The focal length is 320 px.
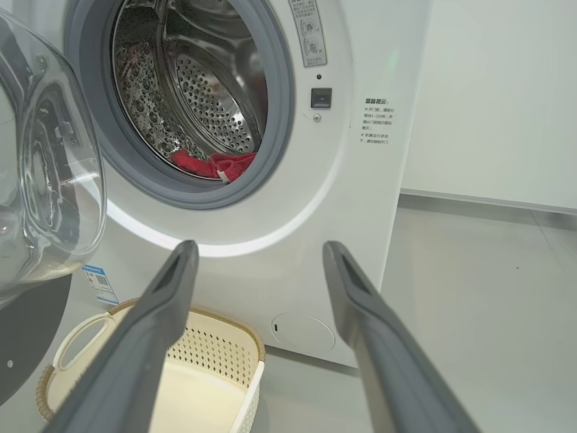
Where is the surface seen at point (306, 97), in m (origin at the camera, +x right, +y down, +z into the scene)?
(0.018, -0.125, 0.343)

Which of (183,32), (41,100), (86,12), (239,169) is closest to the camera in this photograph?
(41,100)

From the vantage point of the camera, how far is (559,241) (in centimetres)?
89.4

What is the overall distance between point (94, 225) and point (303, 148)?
0.236 meters

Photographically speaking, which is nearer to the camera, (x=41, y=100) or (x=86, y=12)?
(x=41, y=100)

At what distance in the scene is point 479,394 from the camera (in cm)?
54.1

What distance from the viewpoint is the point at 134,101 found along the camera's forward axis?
2.025ft

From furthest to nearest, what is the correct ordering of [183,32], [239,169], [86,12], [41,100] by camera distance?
[183,32] → [239,169] → [86,12] → [41,100]

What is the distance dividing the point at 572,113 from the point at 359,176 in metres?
0.725

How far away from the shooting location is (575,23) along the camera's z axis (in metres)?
0.683

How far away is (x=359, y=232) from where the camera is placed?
39.4cm

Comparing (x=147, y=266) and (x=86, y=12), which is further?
(x=147, y=266)

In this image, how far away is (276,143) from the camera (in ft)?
1.224

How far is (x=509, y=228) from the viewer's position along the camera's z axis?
94.0cm

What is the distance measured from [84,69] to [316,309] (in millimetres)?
464

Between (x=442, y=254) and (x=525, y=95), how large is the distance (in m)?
0.407

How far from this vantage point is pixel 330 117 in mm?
347

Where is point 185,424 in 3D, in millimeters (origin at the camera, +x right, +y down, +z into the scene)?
(-155, 317, 464)

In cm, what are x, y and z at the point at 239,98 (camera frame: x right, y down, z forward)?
(-11.3, -26.9, 72.6)

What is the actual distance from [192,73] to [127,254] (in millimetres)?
442

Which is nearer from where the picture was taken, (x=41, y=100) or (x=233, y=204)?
(x=41, y=100)

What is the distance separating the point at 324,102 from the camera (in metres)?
0.339

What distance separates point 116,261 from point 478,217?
0.965 metres
